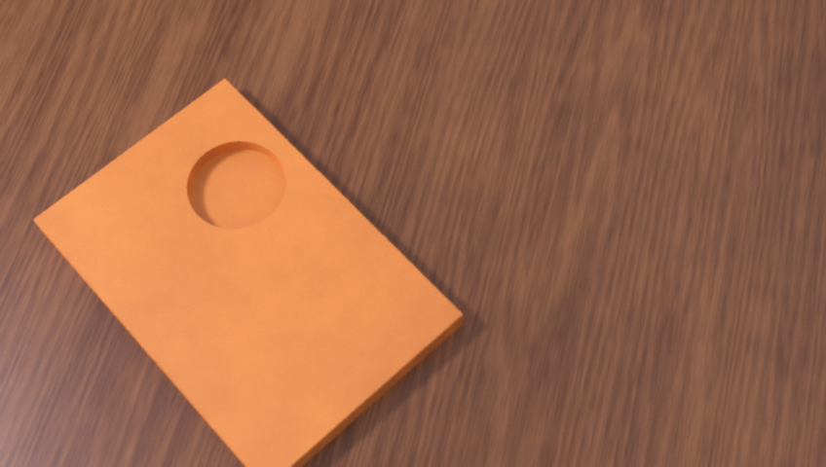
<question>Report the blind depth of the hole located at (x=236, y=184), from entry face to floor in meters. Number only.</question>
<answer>0.008</answer>
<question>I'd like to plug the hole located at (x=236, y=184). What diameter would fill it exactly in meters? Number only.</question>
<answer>0.048</answer>
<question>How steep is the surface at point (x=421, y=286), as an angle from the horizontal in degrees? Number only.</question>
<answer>0</answer>
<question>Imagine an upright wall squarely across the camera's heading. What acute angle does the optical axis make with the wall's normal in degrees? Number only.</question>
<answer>65</answer>
